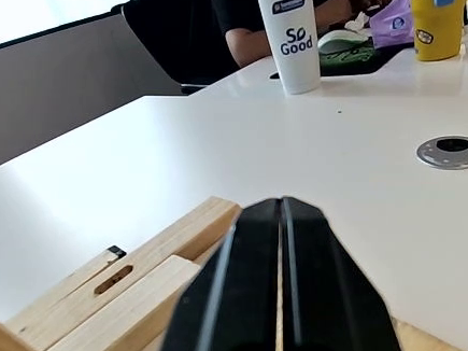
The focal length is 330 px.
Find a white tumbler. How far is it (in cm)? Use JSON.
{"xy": [285, 3], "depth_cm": 49.2}
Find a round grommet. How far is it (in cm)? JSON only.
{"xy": [451, 152], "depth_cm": 29.6}
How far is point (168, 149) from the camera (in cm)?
48.8
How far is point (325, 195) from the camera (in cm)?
29.3
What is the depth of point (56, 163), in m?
0.547
